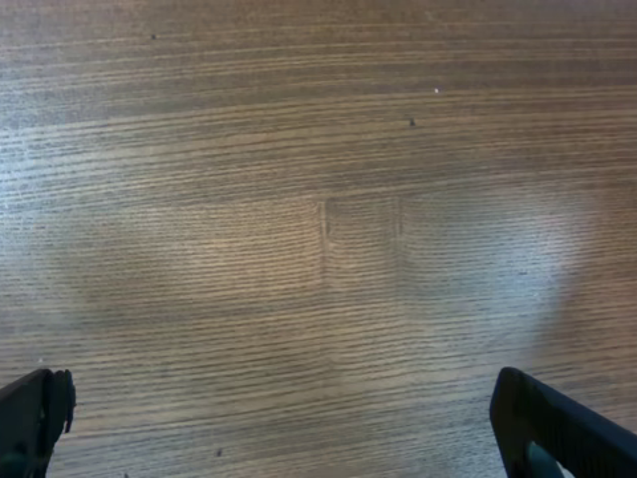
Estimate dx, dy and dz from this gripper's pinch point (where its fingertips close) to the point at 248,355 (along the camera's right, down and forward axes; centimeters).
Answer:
(-2.2, 1.9, 10.0)

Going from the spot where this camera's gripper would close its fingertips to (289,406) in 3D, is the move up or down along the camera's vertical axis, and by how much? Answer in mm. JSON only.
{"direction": "down", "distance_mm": 44}

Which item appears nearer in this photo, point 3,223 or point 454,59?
point 3,223

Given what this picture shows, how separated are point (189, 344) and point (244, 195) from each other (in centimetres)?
7.1

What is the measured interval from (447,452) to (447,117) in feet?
0.54

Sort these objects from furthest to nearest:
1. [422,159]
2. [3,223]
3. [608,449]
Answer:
[422,159], [3,223], [608,449]

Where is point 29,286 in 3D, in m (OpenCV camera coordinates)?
(-0.123, 0.020, 0.172)

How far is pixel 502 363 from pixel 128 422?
0.18 m

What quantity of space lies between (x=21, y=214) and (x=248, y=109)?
0.11 m

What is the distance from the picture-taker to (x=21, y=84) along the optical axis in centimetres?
17.1

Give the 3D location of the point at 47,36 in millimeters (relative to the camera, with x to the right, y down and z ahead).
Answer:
(-116, -87, 173)

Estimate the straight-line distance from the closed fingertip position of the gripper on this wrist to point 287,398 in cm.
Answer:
11.2

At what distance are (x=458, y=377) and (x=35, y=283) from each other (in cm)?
20.2

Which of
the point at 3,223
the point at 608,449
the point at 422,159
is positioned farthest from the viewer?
the point at 422,159

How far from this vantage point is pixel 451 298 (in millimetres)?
219

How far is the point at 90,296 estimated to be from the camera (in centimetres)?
17.8

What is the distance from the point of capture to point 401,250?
8.35 inches

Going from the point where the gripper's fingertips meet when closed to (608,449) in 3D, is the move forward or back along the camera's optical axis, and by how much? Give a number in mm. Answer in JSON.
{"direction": "back", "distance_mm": 28}

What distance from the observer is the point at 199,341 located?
0.622 feet

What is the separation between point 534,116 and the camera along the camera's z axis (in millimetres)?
228

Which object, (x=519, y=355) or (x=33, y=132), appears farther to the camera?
(x=519, y=355)

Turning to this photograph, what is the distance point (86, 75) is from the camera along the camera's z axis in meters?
0.18

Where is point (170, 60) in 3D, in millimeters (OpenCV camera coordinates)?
(-66, -79, 185)

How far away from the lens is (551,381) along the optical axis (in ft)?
0.76

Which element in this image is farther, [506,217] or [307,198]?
[506,217]

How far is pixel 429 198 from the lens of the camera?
0.706 feet

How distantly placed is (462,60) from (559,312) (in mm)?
138
